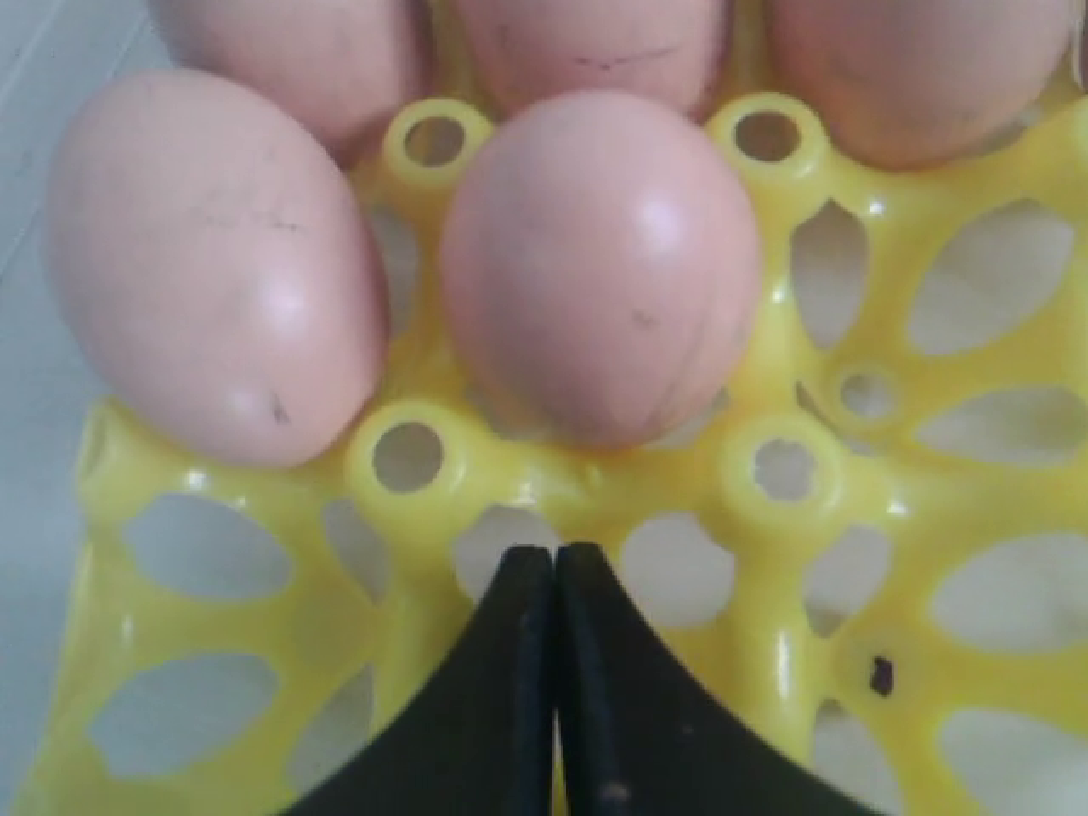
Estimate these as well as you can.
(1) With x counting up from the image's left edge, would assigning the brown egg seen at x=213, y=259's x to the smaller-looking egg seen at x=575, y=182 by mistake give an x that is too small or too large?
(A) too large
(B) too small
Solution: B
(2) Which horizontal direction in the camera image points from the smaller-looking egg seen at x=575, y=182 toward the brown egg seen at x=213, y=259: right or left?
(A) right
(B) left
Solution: B
